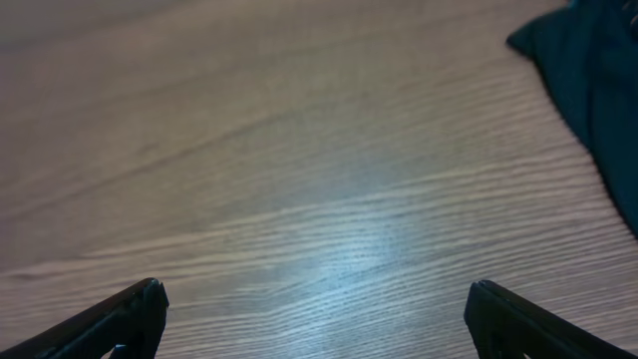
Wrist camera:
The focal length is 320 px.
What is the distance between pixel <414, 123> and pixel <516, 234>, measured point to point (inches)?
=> 5.7
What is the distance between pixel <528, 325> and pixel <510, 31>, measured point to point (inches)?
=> 16.3
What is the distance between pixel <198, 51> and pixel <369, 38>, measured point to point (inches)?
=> 9.2
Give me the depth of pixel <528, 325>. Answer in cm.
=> 6.9
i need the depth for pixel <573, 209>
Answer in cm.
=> 28.5
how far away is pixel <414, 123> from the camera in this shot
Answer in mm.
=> 347
